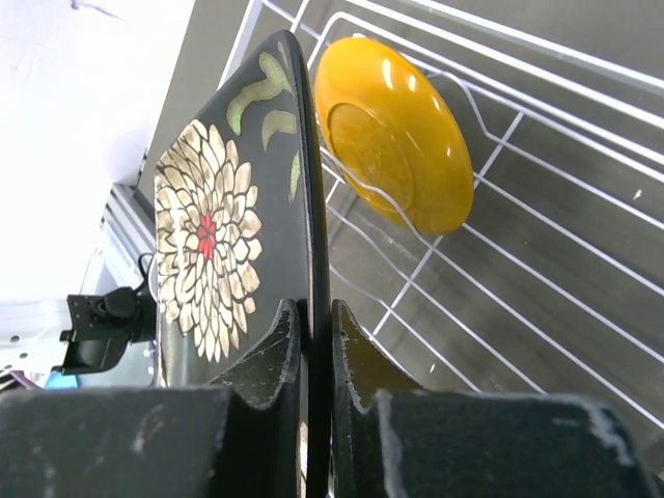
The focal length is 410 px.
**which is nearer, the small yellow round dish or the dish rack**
small yellow round dish

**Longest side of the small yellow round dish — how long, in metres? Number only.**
0.139

